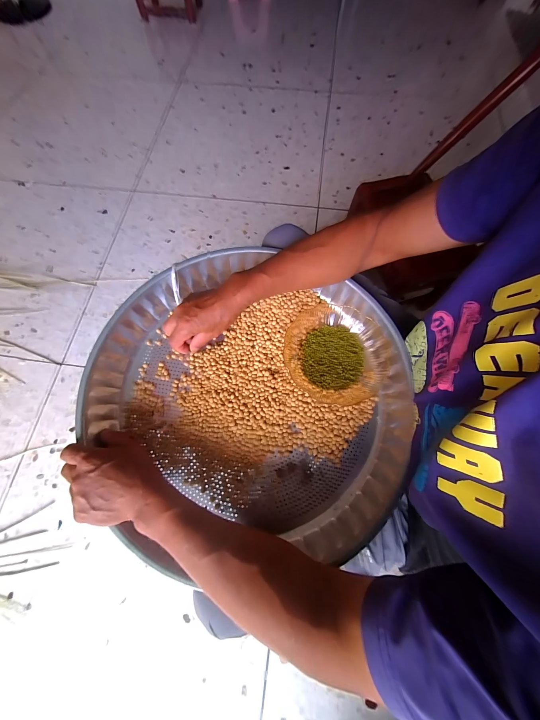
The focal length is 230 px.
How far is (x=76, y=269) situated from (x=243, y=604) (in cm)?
131.3

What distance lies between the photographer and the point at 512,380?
0.204 metres

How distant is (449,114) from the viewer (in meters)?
1.321

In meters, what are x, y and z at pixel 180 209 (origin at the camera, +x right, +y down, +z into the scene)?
(-0.434, -0.729, 1.139)

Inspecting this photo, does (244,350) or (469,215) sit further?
(244,350)

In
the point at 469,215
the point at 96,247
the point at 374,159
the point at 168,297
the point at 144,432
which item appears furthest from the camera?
the point at 374,159

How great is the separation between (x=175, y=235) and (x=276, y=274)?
3.152 ft

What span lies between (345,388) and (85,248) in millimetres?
1292

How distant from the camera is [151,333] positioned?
0.440 meters

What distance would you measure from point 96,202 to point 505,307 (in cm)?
161.2

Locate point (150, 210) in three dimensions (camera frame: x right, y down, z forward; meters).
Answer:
(-0.572, -0.720, 1.127)

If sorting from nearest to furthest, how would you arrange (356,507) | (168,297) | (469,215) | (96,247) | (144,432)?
(469,215), (356,507), (144,432), (168,297), (96,247)

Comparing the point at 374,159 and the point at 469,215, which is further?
the point at 374,159

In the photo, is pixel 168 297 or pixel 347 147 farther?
pixel 347 147

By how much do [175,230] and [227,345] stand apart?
3.118 ft

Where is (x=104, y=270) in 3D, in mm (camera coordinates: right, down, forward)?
(-723, -390, 1029)

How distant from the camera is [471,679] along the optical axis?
0.501 ft

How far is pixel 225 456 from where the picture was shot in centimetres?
38.0

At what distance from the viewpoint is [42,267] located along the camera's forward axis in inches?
40.23

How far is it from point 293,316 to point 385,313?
0.156 metres

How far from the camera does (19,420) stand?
84.5 centimetres

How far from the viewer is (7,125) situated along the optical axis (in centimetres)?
133.8

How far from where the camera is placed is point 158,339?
43.8cm
